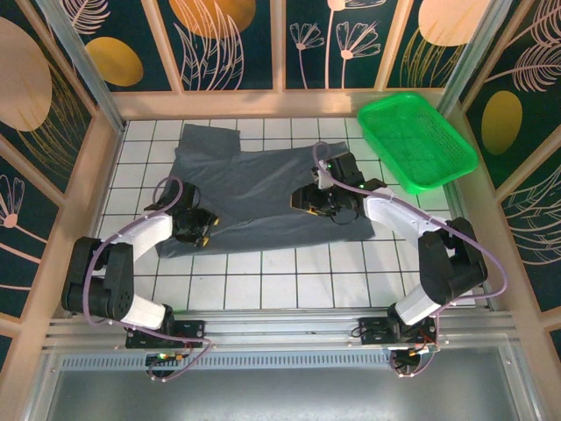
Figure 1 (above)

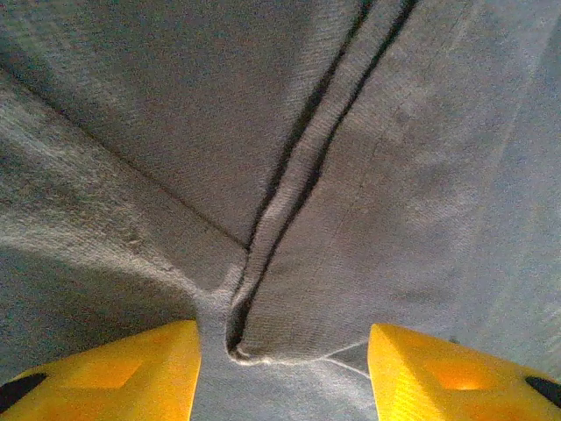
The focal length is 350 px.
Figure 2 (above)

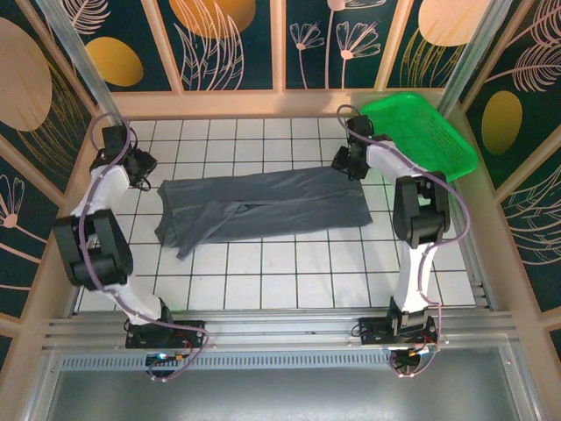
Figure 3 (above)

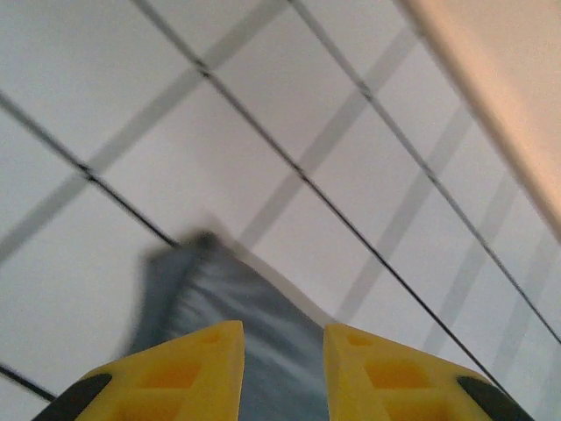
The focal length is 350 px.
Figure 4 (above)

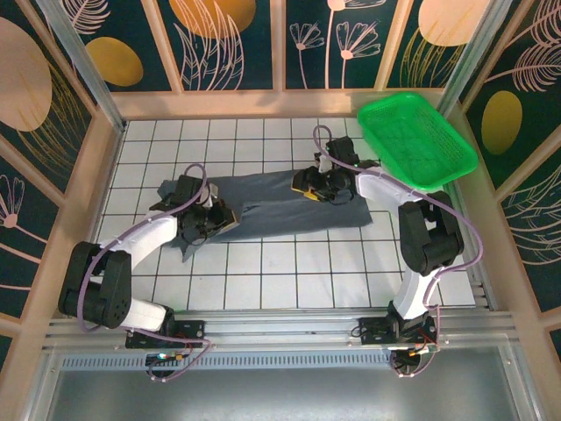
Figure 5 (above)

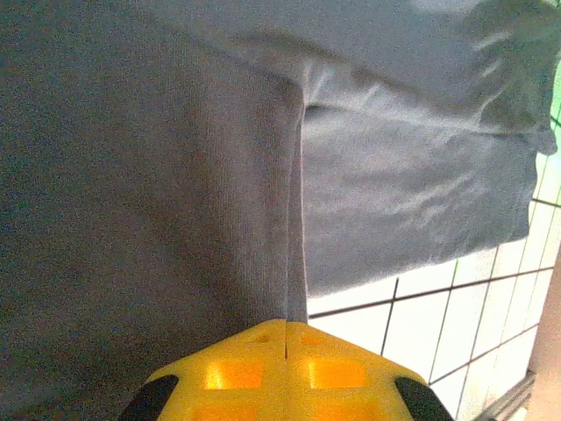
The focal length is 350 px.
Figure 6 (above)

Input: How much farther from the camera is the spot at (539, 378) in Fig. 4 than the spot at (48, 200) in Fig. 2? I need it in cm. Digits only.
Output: 31.1
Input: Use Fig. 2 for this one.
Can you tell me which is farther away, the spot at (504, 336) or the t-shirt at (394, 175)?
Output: spot at (504, 336)
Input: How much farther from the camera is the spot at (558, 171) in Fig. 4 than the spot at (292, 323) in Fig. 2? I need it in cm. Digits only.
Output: 26.0
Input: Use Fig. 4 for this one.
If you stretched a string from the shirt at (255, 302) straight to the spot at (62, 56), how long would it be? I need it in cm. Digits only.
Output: 18.7
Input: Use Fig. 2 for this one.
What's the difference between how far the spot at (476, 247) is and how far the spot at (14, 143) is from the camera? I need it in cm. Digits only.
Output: 8.0
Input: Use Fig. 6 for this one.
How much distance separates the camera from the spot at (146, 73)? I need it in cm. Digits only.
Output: 11.8
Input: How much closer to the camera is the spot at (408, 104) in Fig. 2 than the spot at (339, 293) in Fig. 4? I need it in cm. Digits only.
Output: 17.2
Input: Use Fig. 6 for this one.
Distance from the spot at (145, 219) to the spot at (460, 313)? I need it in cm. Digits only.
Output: 34.2
